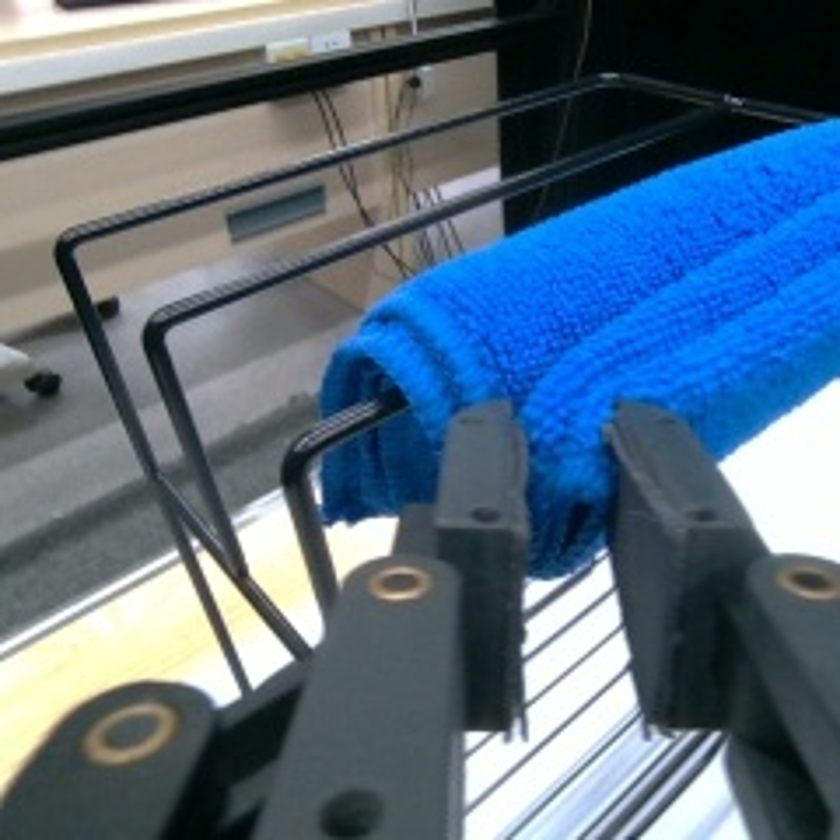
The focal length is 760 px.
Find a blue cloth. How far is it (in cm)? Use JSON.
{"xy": [701, 295], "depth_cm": 14.0}
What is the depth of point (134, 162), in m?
1.244
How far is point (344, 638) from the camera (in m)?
0.063
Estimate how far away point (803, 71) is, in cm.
119.4
